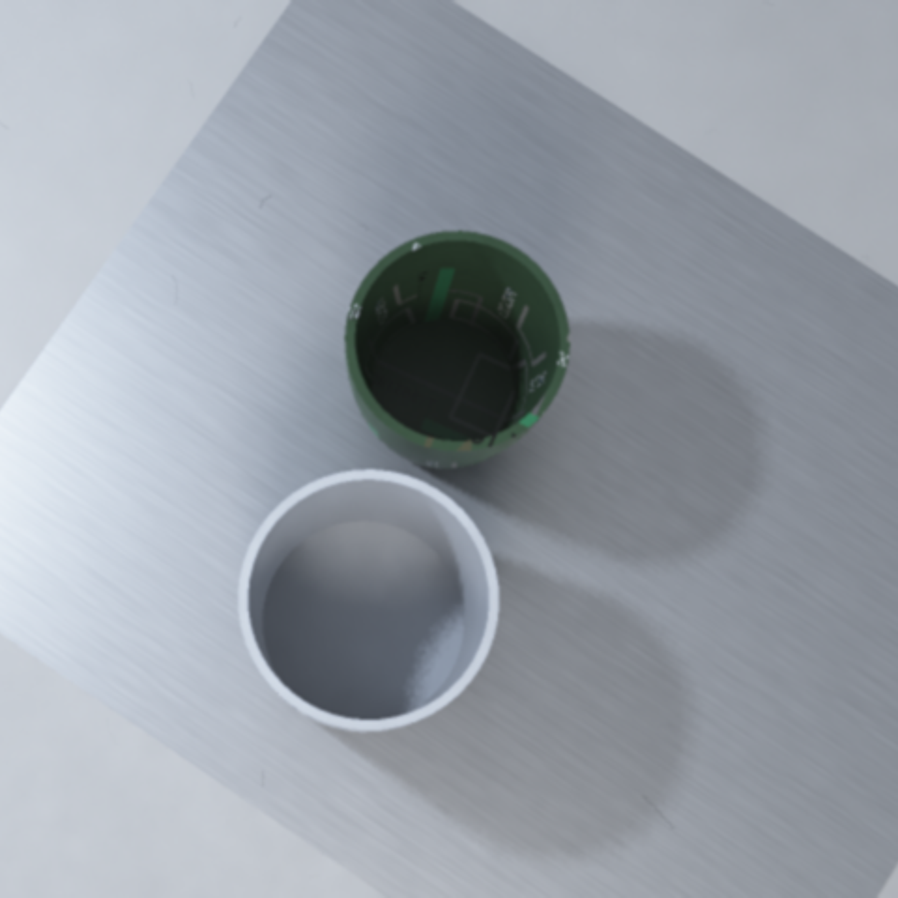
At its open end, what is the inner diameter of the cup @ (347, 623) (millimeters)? 82 mm
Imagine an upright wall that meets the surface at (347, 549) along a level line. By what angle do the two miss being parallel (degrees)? 90 degrees
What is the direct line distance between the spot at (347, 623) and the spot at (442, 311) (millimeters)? 125 mm
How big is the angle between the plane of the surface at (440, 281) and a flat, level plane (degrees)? 84 degrees
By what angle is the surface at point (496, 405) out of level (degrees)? 0 degrees
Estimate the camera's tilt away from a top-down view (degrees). 10 degrees
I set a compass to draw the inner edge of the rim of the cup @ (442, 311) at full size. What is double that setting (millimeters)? 71 mm
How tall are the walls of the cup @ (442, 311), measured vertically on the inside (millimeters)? 90 mm
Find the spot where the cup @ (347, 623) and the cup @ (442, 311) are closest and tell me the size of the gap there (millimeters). 12 mm
